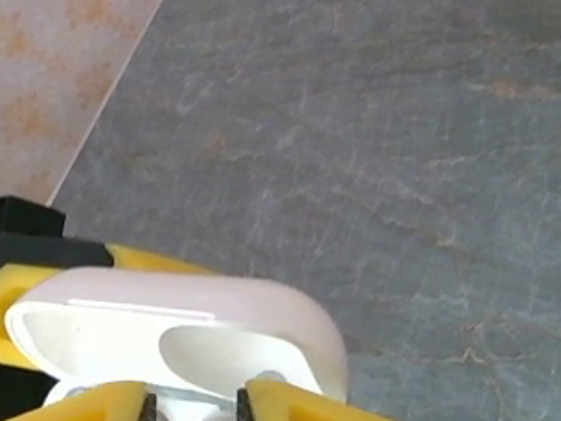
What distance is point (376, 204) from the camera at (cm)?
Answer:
The depth is 49 centimeters.
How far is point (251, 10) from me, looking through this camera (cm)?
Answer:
I'd estimate 62 centimeters.
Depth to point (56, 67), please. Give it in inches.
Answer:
29 inches or so.
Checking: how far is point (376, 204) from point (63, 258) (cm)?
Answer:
Straight line: 37 centimeters.
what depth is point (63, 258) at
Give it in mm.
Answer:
It's 143 millimeters away.
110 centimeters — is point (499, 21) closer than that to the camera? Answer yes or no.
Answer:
yes
